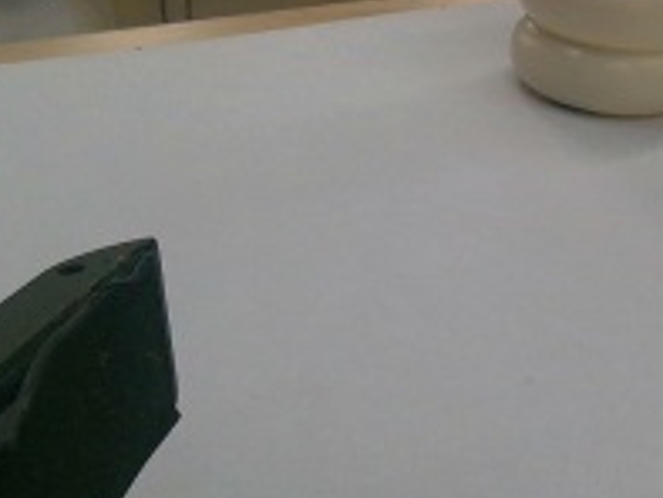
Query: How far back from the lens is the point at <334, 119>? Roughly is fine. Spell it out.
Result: three hundred forty-six millimetres
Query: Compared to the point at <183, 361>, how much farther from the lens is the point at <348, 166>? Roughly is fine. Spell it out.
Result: ninety-three millimetres
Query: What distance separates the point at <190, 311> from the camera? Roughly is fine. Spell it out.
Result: two hundred thirty-one millimetres
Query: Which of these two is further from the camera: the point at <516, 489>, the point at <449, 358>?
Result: the point at <449, 358>
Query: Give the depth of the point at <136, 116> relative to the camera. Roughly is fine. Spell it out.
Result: three hundred fifty millimetres
